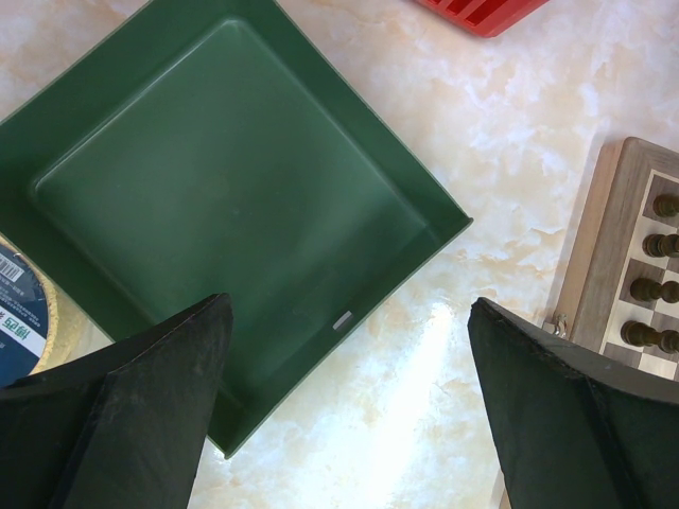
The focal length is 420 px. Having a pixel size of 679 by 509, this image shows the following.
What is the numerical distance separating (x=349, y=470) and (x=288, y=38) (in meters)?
0.28

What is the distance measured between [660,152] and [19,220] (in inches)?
16.11

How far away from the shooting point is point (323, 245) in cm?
28.0

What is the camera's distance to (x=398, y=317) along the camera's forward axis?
29.0 centimetres

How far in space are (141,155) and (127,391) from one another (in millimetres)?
220

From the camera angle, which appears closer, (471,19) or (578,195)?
(471,19)

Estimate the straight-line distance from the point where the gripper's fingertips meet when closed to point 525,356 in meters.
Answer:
0.07

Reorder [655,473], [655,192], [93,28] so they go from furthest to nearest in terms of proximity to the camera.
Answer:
[655,192]
[93,28]
[655,473]

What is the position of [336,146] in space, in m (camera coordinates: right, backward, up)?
(-0.005, -0.280, 0.073)

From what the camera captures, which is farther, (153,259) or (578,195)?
(578,195)

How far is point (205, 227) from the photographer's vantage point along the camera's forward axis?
0.27m

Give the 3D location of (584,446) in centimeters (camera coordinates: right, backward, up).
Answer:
(4.4, -7.5, -3.5)

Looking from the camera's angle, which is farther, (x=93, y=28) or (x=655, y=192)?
(x=655, y=192)

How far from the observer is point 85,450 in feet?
0.23

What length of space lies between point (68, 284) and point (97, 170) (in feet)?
0.28

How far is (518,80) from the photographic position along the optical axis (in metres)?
0.30

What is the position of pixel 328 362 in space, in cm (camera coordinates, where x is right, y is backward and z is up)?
(-1.1, -28.3, -7.3)

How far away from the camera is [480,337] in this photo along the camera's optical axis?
13.6 cm

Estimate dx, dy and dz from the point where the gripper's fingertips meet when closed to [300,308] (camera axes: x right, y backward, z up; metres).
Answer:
(-0.031, -0.129, -0.016)

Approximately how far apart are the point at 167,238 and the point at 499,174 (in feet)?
0.77

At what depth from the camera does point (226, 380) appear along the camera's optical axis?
0.27 meters

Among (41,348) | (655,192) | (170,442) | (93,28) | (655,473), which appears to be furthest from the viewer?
(655,192)

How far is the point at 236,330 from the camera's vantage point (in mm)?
272

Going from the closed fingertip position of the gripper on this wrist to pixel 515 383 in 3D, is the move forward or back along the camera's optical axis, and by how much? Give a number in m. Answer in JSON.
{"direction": "back", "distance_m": 0.043}

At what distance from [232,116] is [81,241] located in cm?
12.4

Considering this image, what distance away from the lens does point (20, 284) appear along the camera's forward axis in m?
0.22

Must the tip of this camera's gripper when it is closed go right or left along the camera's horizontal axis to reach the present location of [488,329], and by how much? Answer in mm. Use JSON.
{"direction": "right", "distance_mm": 43}
